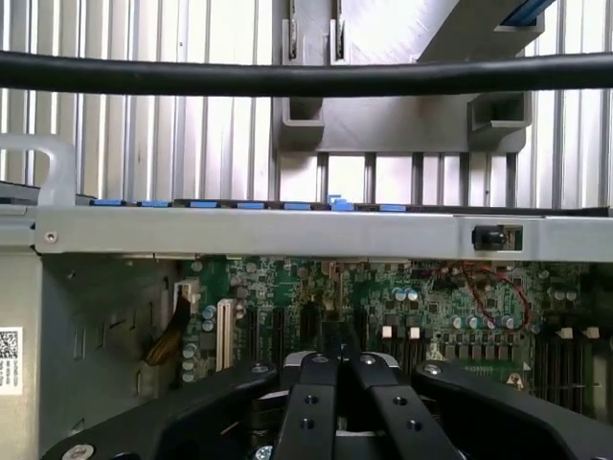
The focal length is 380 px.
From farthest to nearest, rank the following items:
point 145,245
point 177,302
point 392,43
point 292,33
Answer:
point 392,43 > point 292,33 > point 177,302 > point 145,245

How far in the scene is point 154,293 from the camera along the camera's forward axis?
10.12 inches

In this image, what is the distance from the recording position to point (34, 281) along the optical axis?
0.140 meters

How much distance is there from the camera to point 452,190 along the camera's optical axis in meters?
0.314

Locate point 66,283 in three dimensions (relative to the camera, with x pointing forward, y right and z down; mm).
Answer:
(156, -100, 20)

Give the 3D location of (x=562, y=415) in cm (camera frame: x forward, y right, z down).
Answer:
(8.2, 5.7, 4.0)

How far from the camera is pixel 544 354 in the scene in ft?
0.956

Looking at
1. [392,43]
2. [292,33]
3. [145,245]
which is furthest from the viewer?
[392,43]

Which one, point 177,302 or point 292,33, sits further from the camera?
point 292,33

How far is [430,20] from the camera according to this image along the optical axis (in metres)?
0.309

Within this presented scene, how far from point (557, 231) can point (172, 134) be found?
0.913ft

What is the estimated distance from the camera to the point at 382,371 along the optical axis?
108 millimetres

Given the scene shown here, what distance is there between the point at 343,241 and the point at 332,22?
0.729 ft

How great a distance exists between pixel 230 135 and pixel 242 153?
1.8cm

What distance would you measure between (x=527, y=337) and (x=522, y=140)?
6.29 inches

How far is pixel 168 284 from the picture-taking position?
282 mm

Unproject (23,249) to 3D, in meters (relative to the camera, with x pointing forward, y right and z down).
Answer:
(0.138, -0.105, 0.006)

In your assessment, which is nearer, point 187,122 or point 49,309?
point 49,309

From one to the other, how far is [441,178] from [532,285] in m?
0.110

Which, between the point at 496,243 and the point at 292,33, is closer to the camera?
the point at 496,243

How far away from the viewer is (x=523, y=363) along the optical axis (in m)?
0.292

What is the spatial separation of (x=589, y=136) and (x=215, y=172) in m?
0.318

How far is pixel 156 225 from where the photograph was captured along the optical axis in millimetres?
137
